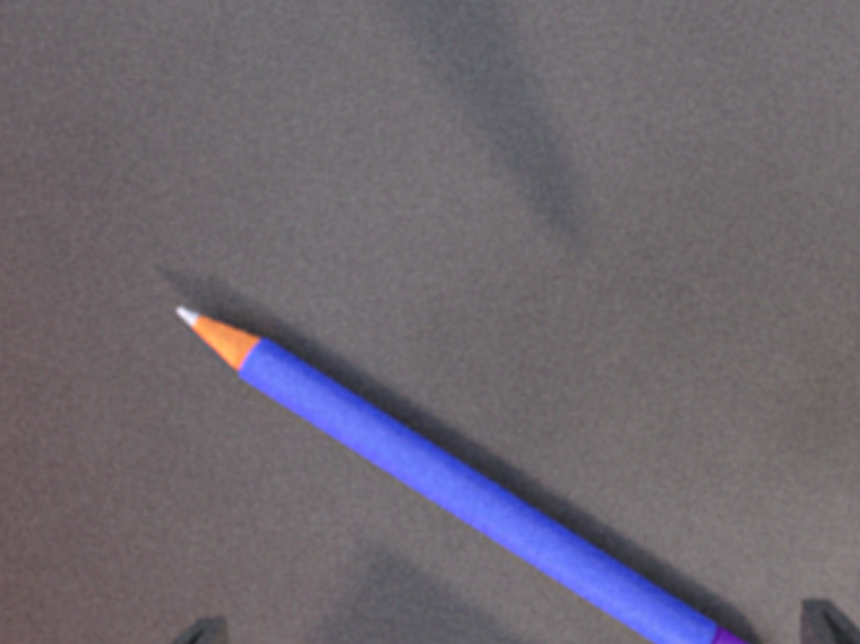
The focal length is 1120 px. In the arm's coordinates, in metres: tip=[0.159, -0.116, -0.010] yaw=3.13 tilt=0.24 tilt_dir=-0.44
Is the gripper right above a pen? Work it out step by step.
Pen: at (493, 509)
Going straight down, the gripper lands at: (574, 515)
Offset right in the image ~ -0.013 m
Offset up in the image ~ 0.004 m
Image right, in the arm's axes = (cos(yaw), sin(yaw)) = (cos(3.13), sin(3.13)) = (-1.000, 0.012)
Image up, in the arm's axes = (-sin(yaw), cos(yaw)) = (-0.012, -1.000)
Move = offset right * image right + offset up * image up = -0.013 * (-1.000, 0.012) + 0.004 * (-0.012, -1.000) = (0.013, -0.004) m
Target = tip + move = (0.159, -0.116) + (0.013, -0.004) = (0.172, -0.120) m
Length of the move = sqrt(0.013**2 + (-0.004)**2) = 0.014 m
Lined up (within 0.02 m)? 0.014 < 0.02, so yes
